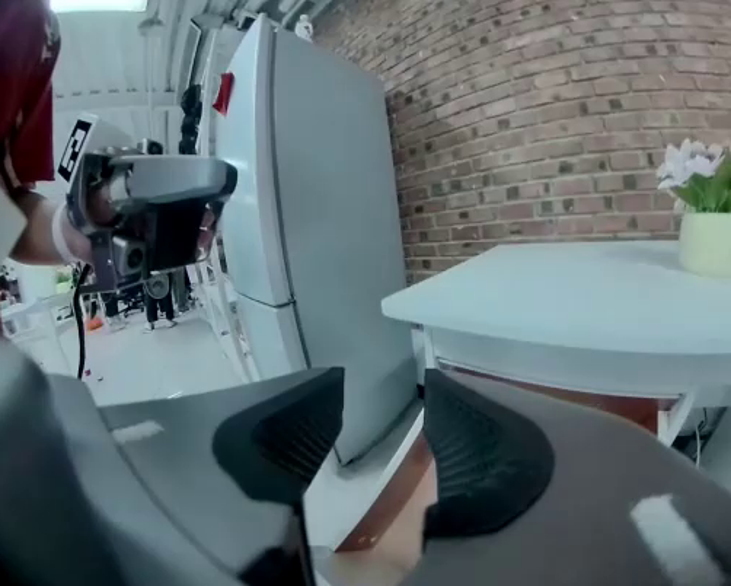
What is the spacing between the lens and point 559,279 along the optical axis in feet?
0.73

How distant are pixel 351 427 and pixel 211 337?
7.349 feet

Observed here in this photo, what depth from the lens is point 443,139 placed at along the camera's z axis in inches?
25.31

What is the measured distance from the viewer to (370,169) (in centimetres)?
67.0

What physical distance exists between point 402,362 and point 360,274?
45.1 centimetres

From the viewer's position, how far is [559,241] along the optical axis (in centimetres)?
49.2

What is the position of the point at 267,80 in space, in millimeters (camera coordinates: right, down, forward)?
(-261, -510, 376)

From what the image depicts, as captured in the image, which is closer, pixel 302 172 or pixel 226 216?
pixel 302 172

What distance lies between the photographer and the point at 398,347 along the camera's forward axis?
885 mm

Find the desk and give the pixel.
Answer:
[644, 301]

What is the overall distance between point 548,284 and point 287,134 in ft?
2.02

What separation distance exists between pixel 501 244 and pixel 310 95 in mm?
744

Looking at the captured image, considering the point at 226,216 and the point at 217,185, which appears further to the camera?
the point at 226,216

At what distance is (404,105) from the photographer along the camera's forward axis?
2.283 ft

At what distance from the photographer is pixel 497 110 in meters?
0.48

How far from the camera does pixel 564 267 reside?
0.26 meters

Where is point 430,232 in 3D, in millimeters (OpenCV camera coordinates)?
(251, -232, 805)

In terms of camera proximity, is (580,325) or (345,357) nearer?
(580,325)
